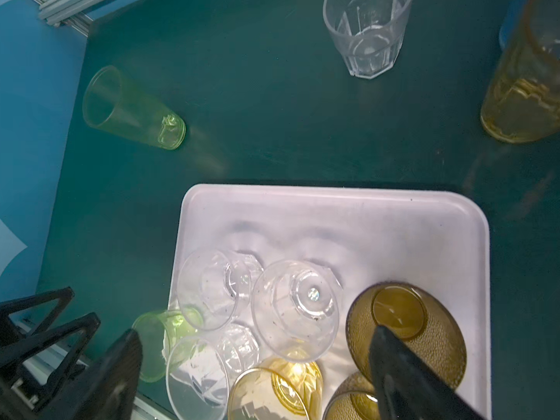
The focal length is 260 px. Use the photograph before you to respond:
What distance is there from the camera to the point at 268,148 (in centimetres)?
37.7

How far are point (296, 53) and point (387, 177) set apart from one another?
8.40 inches

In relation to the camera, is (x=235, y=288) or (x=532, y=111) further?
(x=235, y=288)

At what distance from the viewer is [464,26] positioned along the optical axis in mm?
312

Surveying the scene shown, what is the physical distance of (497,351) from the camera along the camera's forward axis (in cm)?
27.2

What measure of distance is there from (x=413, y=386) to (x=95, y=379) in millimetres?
87

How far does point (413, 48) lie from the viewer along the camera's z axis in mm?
327

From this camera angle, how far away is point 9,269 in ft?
1.67

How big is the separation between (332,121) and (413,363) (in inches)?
12.12

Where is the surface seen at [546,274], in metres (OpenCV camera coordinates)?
(0.234, 0.053, 0.267)

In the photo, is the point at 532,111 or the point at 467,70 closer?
the point at 532,111

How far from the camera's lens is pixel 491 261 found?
0.28m

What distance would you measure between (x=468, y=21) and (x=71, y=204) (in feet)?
2.43

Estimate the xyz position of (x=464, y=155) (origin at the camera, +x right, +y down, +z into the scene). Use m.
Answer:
(0.190, -0.054, 0.298)

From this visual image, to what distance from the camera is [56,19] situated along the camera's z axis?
0.52 metres

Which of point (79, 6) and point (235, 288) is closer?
point (235, 288)

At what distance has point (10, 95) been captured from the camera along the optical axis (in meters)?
0.48
